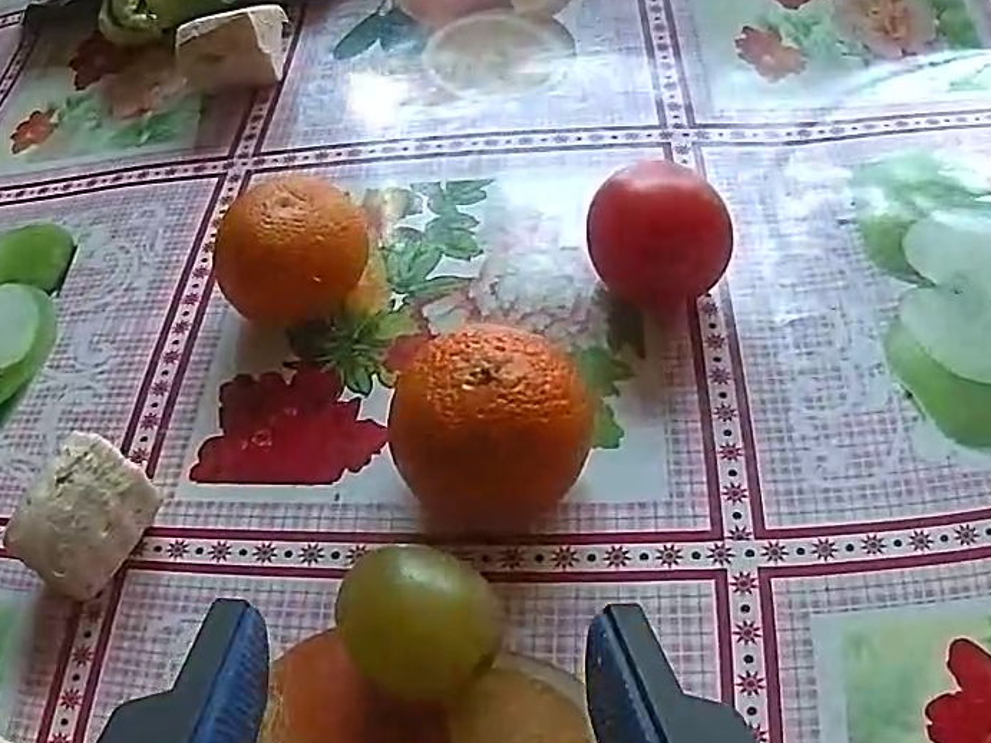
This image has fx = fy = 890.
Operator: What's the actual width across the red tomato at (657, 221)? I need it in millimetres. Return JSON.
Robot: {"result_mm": 32}
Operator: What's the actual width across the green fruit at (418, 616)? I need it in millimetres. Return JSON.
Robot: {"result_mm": 27}
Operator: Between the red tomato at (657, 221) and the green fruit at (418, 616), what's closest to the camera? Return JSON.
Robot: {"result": "green fruit"}
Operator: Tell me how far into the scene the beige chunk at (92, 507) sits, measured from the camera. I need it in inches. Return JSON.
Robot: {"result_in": 6.2}
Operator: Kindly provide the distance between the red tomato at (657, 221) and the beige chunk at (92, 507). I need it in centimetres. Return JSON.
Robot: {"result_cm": 12.5}
